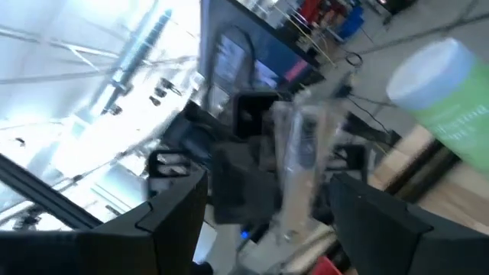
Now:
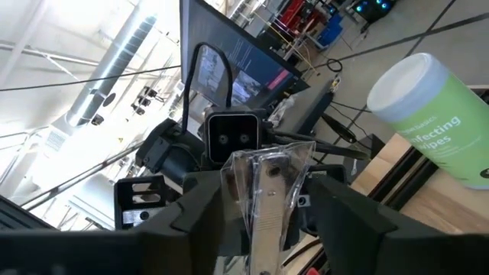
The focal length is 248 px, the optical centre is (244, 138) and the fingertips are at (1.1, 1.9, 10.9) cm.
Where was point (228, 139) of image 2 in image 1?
[252, 117]
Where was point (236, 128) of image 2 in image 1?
[258, 110]
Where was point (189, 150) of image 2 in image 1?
[211, 130]
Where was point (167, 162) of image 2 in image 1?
[188, 141]
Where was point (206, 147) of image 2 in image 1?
[231, 125]
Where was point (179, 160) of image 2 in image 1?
[198, 141]
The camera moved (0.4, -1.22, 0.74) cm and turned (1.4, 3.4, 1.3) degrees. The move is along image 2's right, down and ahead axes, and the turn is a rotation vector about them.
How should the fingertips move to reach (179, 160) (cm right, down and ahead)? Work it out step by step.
In image 1: (198, 141)
Lens distortion: small
With the camera's turn undone = (198, 141) rotated by (-1.4, -3.4, -1.3) degrees = (183, 148)
Parallax in y = 148 − 160 = -12 px
Pixels from centre = 148 − 138 = 10 px
Depth = (focal length × move down − pixels from centre × move ahead) / parallax = (248 × (-1.22) − 10 × 0.74) / (-12) = (-302.56 − 7.4) / (-12) = -309.96 / (-12) = 25.8 cm
Right of the camera = (x − centre x) × depth / focal length = (179 − 244) × 25.8 / 248 = -6.8 cm
Down from the camera = (y − centre y) × depth / focal length = (160 − 138) × 25.8 / 248 = 2.3 cm
From the fingertips = (right, down, depth) − fingertips = (-6.8, 2.3, 25.8) − (1.1, 1.9, 10.9) = (-7.9, 0.4, 14.9) cm
Between the fingers? no
